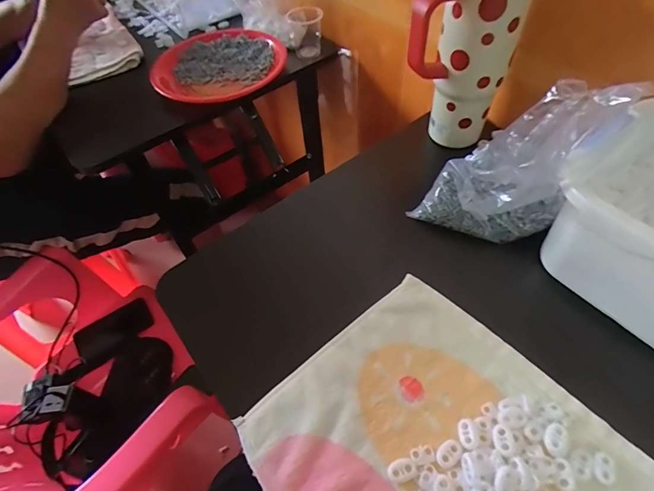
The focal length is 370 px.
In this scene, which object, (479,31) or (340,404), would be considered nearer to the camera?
(340,404)

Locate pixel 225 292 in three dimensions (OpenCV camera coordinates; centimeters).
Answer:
(-13.1, 6.0, 48.5)

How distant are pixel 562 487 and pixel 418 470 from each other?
0.104 metres

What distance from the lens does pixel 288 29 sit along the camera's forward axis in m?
0.712

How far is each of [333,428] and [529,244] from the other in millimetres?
276

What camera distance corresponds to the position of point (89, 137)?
638mm

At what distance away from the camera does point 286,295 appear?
520mm

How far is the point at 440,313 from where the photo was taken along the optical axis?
370 millimetres

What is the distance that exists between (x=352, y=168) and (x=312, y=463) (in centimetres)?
33.7

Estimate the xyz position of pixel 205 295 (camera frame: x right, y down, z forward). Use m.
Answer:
(-0.154, 0.064, 0.476)

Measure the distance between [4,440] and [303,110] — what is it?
0.849m

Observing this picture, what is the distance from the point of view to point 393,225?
0.525 metres

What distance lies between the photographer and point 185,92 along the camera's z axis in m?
0.653

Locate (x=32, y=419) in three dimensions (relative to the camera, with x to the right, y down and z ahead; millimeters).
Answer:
(-579, 342, 738)

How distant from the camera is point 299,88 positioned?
0.744m

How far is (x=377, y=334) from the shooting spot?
1.165ft

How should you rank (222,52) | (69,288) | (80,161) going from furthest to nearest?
1. (69,288)
2. (222,52)
3. (80,161)

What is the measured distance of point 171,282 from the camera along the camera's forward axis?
44.5 cm

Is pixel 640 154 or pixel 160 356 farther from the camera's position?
pixel 160 356

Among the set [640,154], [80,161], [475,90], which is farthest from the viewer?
[80,161]

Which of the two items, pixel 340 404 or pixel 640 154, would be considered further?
pixel 640 154

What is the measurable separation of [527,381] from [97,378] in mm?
901

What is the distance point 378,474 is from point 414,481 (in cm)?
2.7
